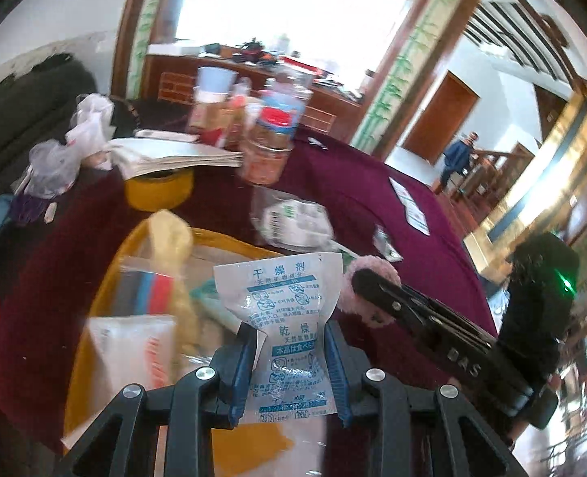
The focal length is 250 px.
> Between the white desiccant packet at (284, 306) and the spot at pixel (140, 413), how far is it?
75 millimeters
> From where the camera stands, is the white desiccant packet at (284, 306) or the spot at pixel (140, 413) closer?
The spot at pixel (140, 413)
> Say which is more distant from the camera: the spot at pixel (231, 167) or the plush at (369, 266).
The spot at pixel (231, 167)
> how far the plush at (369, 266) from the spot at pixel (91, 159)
1097 millimeters
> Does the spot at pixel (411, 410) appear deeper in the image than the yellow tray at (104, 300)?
No
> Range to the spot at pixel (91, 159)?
733 millimeters
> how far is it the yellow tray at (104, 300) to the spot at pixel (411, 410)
230 millimeters
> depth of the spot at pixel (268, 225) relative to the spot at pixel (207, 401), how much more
315 millimeters
